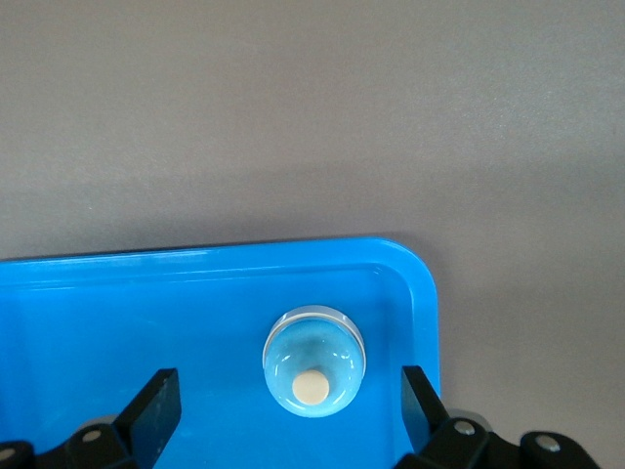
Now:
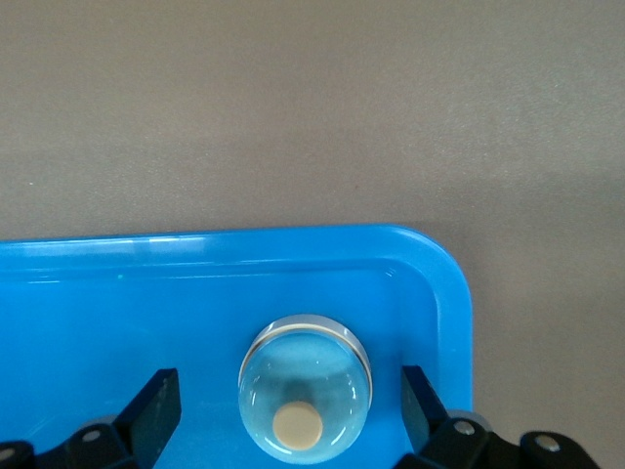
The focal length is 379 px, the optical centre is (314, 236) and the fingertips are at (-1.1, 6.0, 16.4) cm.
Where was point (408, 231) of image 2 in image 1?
[390, 242]
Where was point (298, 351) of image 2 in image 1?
[308, 333]
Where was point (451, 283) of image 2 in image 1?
[421, 280]
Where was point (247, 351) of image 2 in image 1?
[267, 335]
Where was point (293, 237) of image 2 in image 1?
[302, 249]
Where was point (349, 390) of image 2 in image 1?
[348, 361]
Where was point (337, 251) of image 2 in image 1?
[336, 258]
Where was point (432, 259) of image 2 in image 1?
[407, 263]
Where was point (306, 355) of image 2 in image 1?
[314, 336]
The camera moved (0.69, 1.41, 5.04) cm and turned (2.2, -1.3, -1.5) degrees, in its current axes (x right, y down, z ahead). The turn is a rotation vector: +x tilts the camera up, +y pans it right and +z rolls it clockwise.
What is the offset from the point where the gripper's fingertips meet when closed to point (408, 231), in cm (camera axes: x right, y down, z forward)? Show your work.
Match in image 1: (390, 242)
Lens distortion: small
Corrected for the turn = (390, 242) rotated by (-2.2, 1.3, 1.5) degrees = (399, 259)
Shift in y = 259 - 231 = 28 px
Pixels from centre = 259 - 236 = 23 px
Depth = (focal length × move down - pixels from centre × move ahead) / shift = (379 × 1.41 - 23 × 5.04) / 28 = (534.39 - 115.92) / 28 = 418.47 / 28 = 14.9 cm
Right of the camera = (x - centre x) × depth / focal length = (408 - 314) × 14.9 / 379 = 3.7 cm
Down from the camera = (y - centre y) × depth / focal length = (231 - 236) × 14.9 / 379 = -0.2 cm
Offset = (right, down, depth) - fingertips = (3.7, -0.2, 14.9) - (-1.1, 6.0, 16.4) = (4.8, -6.2, -1.5) cm
Between the fingers? no
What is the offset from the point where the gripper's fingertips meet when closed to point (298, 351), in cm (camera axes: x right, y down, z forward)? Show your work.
Match in image 1: (308, 333)
Lens distortion: small
Corrected for the turn = (308, 333) rotated by (-2.2, 1.3, 1.5) degrees = (314, 349)
Shift in x = 314 - 298 = 16 px
Pixels from centre = 314 - 314 = 0 px
Depth = (focal length × move right - pixels from centre × move ahead) / shift = (379 × 0.69 - 0 × 5.04) / 16 = (261.51 - 0) / 16 = 261.51 / 16 = 16.3 cm
Right of the camera = (x - centre x) × depth / focal length = (298 - 314) × 16.3 / 379 = -0.7 cm
Down from the camera = (y - centre y) × depth / focal length = (351 - 236) × 16.3 / 379 = 4.9 cm
Offset = (right, down, depth) - fingertips = (-0.7, 4.9, 16.3) - (-1.1, 6.0, 16.4) = (0.4, -1.1, -0.1) cm
Between the fingers? yes
